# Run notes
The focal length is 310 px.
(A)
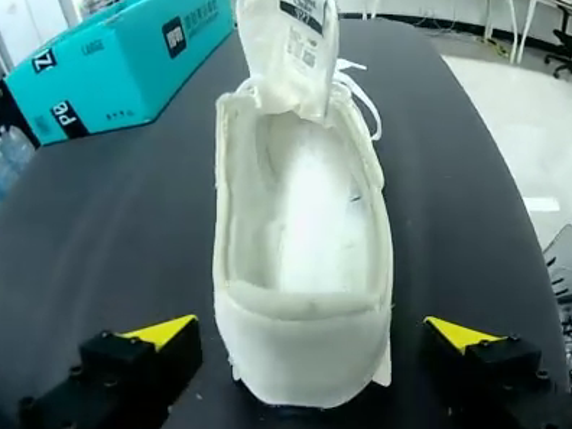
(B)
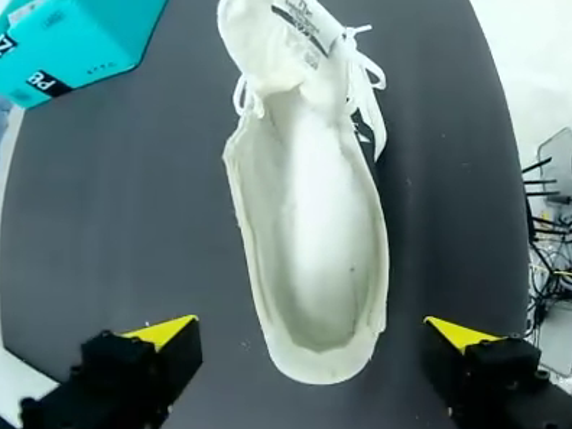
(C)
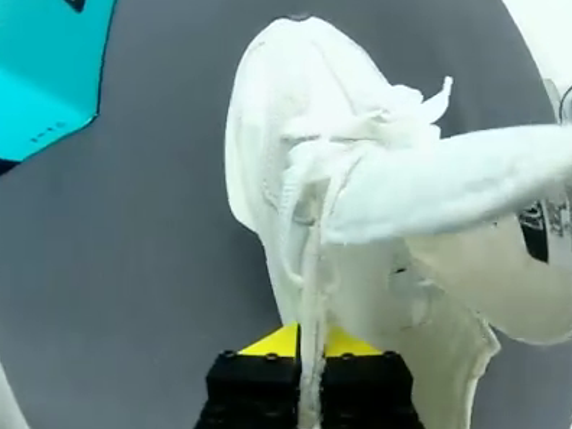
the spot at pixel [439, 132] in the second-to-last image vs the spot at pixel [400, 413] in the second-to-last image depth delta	33 millimeters
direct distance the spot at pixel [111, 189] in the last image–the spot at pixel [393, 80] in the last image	238 millimeters
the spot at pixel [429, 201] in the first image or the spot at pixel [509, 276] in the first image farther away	the spot at pixel [429, 201] in the first image
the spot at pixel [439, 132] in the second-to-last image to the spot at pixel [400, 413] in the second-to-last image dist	248 millimeters
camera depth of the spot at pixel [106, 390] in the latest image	215 millimeters
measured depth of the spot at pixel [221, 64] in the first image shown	457 millimeters
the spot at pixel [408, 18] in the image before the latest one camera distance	262 millimeters
